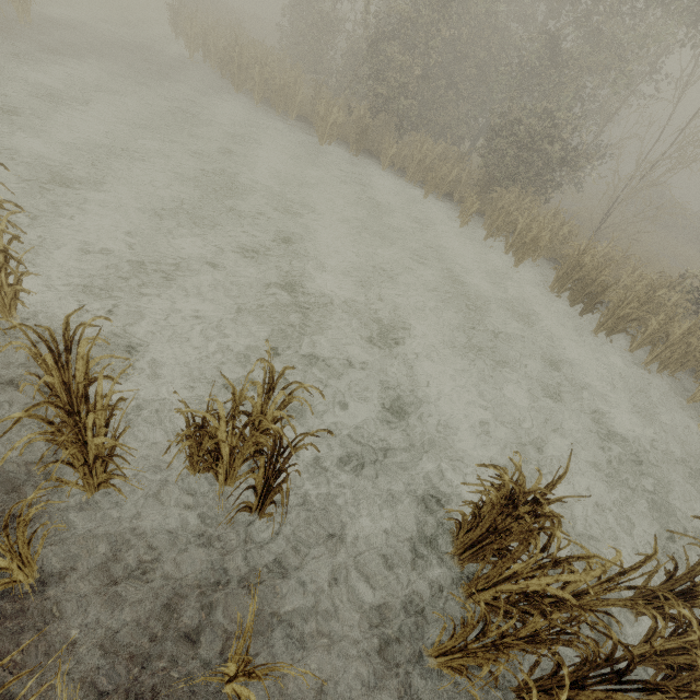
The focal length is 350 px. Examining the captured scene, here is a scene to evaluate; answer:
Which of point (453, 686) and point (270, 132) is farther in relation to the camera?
point (270, 132)

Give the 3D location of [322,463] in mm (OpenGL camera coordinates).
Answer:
(-369, -1500, -4637)

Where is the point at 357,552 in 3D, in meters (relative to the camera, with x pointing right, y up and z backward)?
(0.08, -2.30, -3.97)

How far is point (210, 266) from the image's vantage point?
270 inches

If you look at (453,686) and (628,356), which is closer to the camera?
(453,686)

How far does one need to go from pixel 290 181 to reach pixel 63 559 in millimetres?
11222

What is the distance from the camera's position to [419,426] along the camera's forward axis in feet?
18.7

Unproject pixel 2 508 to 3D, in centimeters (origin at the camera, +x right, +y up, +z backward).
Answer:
(-316, -144, -319)

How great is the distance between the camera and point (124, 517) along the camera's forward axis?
346cm

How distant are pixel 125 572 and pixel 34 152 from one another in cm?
913

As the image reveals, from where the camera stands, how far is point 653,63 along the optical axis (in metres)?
15.3

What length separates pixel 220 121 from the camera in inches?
520

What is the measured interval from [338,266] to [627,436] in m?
7.37

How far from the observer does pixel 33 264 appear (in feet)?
17.7

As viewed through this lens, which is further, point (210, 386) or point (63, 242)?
point (63, 242)

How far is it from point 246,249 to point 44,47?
12.9m

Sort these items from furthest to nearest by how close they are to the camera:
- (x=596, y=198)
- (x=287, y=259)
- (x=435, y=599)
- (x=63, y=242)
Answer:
(x=596, y=198), (x=287, y=259), (x=63, y=242), (x=435, y=599)

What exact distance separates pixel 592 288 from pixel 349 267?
785 cm

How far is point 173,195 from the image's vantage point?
834 centimetres

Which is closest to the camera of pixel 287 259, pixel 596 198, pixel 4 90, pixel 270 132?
pixel 287 259

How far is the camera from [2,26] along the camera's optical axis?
12.4m

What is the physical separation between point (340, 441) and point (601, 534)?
168 inches

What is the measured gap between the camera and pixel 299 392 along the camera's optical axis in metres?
5.36
